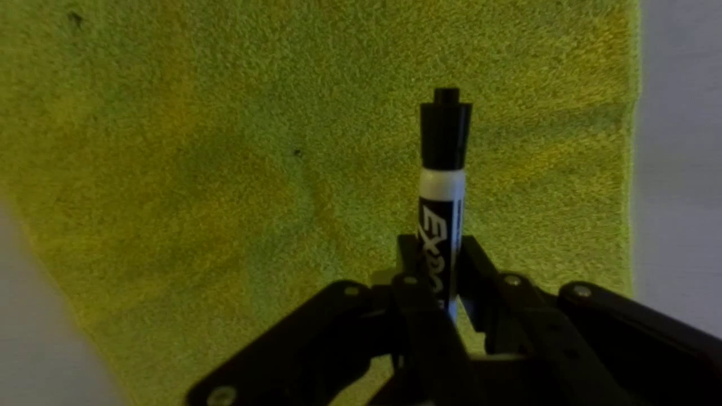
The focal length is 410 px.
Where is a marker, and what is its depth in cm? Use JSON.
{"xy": [444, 113], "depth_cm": 14.0}
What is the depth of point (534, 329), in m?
0.097
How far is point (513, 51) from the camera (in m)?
0.190
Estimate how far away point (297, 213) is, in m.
0.220
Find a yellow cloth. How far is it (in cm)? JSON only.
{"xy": [209, 136], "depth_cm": 20.2}
